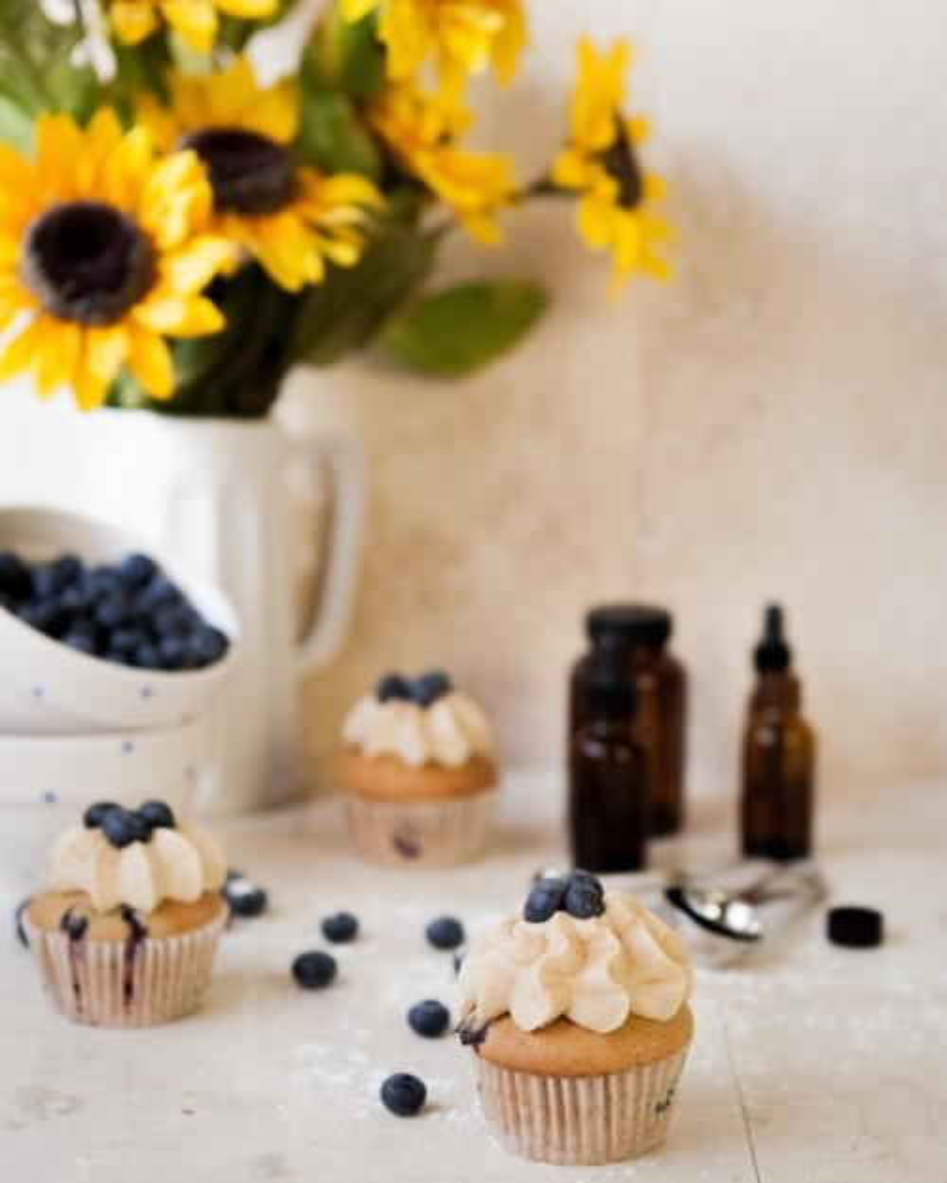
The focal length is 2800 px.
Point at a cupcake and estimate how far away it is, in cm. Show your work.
Location: (576, 1023)
Edge pixels: (576, 871), (576, 1163)
Span in pixels = 1163 - 871 = 292 px
True span ≈ 8.8 cm
Depth = focal length · true span / span in pixels = 2800 · 8.8 / 292 = 84.4 cm
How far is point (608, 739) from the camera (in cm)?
108.4
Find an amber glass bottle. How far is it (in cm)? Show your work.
Location: (777, 756)
Edge pixels: (773, 604), (781, 860)
Span in pixels = √((781 - 773)² + (860 - 604)²) = 256 px
True span ≈ 10.2 cm
Depth = focal length · true span / span in pixels = 2800 · 10.2 / 256 = 111.6 cm
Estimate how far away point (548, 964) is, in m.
0.85
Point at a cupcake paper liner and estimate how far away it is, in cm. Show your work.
Location: (580, 1112)
Edge pixels: (487, 1115), (673, 1106)
Span in pixels = √((673 - 487)² + (1115 - 1106)²) = 186 px
True span ≈ 5.6 cm
Depth = focal length · true span / span in pixels = 2800 · 5.6 / 186 = 84.3 cm
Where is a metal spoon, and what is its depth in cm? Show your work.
Location: (737, 911)
Edge pixels: (682, 928), (821, 879)
Span in pixels = √((821 - 682)² + (928 - 879)²) = 147 px
True span ≈ 5.2 cm
Depth = focal length · true span / span in pixels = 2800 · 5.2 / 147 = 99.0 cm
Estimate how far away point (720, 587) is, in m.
1.23
